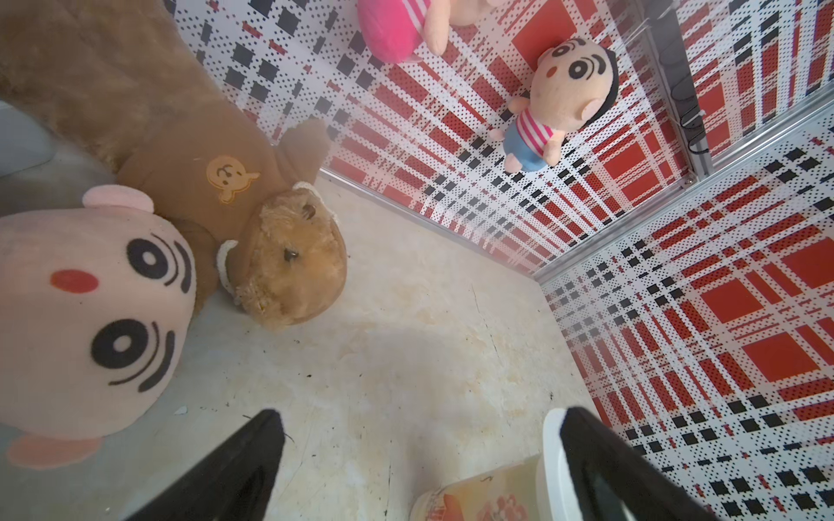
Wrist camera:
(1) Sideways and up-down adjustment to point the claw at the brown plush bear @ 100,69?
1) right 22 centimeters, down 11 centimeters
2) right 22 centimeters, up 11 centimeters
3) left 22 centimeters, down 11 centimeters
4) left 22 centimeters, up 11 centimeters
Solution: 4) left 22 centimeters, up 11 centimeters
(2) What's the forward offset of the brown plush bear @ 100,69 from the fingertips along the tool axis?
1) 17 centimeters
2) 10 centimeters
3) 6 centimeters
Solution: 1) 17 centimeters
